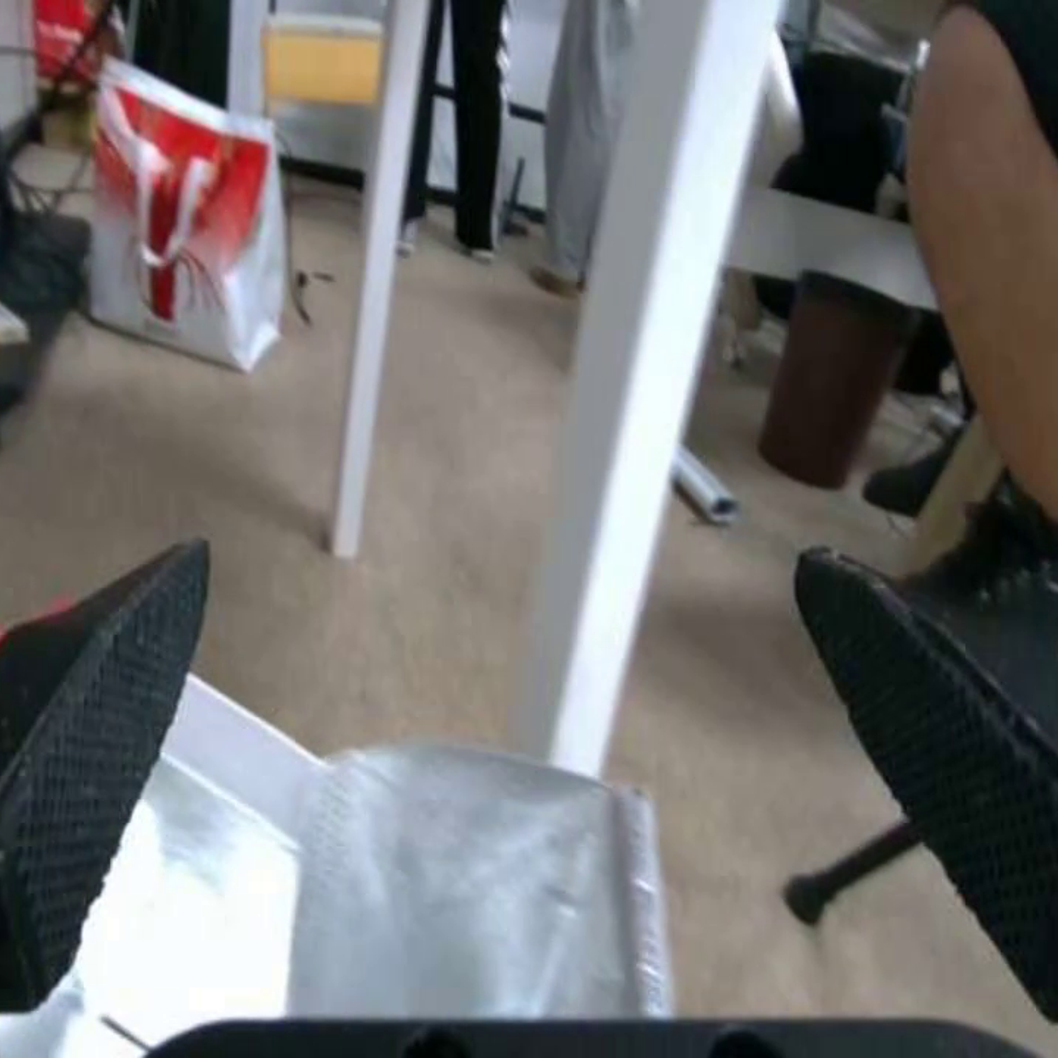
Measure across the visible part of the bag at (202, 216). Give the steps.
Physical size ~ 30.0 cm
Edge pixels: (95, 212), (283, 219)
Size in the image = sqrt((283 - 95)**2 + (219 - 212)**2) = 188 px
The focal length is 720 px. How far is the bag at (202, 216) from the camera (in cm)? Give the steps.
Distance from the camera = focal length * physical size / size in the image = 720 * 30.0 / 188 = 114.9 cm
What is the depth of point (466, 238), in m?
2.216
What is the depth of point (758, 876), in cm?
60.2
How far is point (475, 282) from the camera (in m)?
1.965
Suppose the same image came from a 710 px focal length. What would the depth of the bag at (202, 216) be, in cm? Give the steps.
Distance from the camera = focal length * physical size / size in the image = 710 * 30.0 / 188 = 113.3 cm
